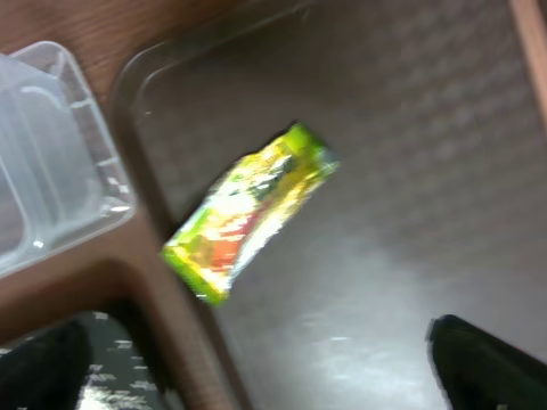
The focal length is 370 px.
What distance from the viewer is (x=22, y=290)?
0.28 metres

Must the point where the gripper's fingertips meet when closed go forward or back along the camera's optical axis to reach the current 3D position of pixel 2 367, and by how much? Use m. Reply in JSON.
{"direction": "back", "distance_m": 0.031}

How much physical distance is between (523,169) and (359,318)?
154mm

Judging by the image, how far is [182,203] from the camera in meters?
0.27

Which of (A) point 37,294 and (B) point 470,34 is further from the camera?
(A) point 37,294

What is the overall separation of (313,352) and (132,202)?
0.17m

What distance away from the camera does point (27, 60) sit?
0.844 ft

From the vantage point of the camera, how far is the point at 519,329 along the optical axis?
0.27 m

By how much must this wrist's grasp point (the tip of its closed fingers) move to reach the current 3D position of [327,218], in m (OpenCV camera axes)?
(0.043, -0.024, 0.172)

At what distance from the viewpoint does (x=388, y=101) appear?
0.844 ft

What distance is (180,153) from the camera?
0.866 ft

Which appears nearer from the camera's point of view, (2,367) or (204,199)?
(2,367)

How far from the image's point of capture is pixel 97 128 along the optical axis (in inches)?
10.24

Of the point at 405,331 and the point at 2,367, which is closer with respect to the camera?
the point at 2,367

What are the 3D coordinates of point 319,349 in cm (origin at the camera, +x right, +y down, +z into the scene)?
(3.4, 10.8, 27.8)

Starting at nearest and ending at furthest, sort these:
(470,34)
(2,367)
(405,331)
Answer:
(2,367)
(470,34)
(405,331)

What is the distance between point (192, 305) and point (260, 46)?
0.636 ft

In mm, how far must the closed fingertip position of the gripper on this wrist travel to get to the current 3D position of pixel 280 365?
204

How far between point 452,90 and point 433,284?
0.14m

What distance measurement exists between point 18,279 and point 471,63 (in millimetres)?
368

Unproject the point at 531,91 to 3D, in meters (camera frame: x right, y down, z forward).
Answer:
(0.174, -0.077, 0.255)

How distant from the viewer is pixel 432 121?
258mm

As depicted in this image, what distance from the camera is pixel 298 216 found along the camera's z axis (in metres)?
0.27

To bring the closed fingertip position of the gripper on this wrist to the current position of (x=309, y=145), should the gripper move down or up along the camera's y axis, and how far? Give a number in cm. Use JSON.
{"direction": "up", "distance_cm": 7.6}

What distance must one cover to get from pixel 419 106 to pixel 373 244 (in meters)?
0.10

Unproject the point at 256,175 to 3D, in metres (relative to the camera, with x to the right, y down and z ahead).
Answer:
(-0.012, -0.021, 0.261)

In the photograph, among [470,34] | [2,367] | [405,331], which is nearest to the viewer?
[2,367]
